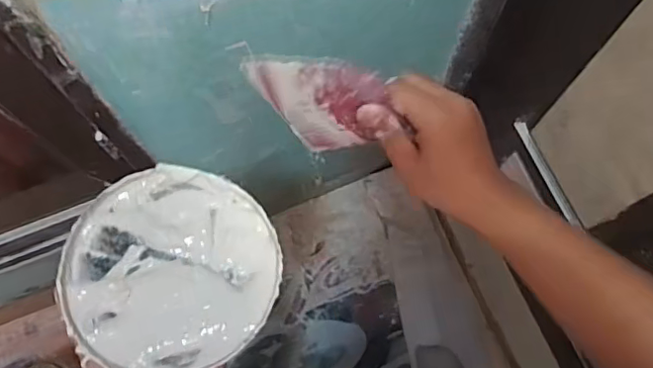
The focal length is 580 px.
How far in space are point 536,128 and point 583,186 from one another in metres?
0.149

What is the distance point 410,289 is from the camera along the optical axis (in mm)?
1478

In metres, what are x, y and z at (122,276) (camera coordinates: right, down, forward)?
(-0.149, 0.067, 0.419)

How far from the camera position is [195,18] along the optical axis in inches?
27.08

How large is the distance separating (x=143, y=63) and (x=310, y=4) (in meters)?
0.227

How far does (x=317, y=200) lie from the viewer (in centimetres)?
152.8

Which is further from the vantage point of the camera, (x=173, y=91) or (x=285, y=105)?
(x=173, y=91)

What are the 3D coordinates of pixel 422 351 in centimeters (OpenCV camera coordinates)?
(24.0, 41.8, 143.5)

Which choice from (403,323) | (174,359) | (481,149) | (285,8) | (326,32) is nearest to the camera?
(174,359)

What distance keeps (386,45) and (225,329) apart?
0.629 m

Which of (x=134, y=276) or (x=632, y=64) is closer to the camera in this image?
(x=134, y=276)

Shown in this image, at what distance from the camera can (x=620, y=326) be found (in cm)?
42.3

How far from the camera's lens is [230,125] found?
99.6 cm

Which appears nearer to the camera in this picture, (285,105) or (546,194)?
(285,105)

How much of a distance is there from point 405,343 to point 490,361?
209 mm

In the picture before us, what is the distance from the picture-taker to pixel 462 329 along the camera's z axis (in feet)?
4.720

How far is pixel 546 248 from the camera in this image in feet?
1.466

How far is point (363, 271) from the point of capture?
1.499 metres

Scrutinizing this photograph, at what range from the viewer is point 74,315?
40.2 cm

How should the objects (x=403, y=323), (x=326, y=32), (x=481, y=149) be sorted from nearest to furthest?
(x=481, y=149)
(x=326, y=32)
(x=403, y=323)

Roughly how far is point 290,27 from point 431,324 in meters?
0.939

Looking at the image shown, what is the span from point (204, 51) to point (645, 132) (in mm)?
608

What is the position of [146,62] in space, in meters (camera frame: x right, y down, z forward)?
(-0.229, -0.154, 0.734)
